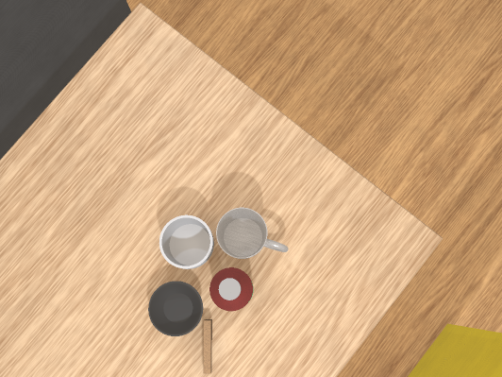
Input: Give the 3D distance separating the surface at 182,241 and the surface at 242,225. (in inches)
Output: 4
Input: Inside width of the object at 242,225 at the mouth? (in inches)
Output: 3
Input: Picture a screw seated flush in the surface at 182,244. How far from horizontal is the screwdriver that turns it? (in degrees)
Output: 90
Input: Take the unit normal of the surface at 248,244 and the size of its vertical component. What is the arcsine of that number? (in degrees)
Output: 90
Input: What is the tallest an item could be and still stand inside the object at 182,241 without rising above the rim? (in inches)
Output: 2
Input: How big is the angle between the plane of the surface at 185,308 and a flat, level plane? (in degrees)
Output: 0
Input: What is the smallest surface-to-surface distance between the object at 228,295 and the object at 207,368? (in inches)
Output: 1
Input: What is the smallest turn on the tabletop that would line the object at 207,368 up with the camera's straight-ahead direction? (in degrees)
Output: 3
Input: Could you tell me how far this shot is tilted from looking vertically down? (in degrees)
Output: 11
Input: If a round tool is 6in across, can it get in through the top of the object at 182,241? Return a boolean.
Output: False
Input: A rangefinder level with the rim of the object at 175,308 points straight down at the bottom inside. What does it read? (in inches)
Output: 1
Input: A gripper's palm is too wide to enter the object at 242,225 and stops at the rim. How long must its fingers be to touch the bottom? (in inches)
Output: 3
